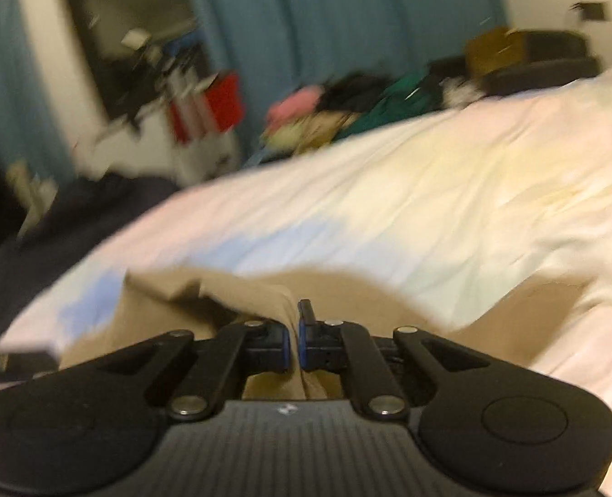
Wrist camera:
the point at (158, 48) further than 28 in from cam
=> yes
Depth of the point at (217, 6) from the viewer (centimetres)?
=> 119.5 cm
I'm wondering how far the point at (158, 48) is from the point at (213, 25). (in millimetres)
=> 454 mm
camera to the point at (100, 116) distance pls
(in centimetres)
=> 153.7 cm
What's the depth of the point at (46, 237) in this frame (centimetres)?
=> 48.3 cm
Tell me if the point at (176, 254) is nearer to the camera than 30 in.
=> yes
